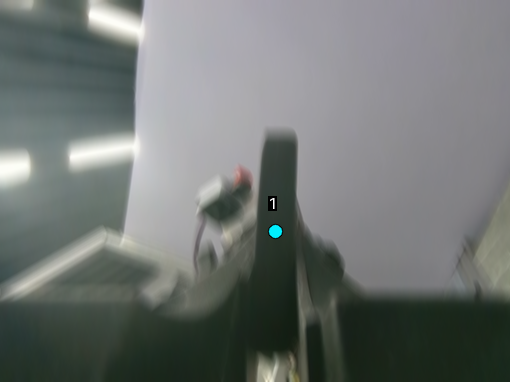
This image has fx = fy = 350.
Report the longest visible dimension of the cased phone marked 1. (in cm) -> approximately 7.3 centimeters
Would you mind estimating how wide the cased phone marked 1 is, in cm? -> approximately 1.3 centimeters
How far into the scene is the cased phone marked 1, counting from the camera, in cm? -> approximately 11.1 centimeters
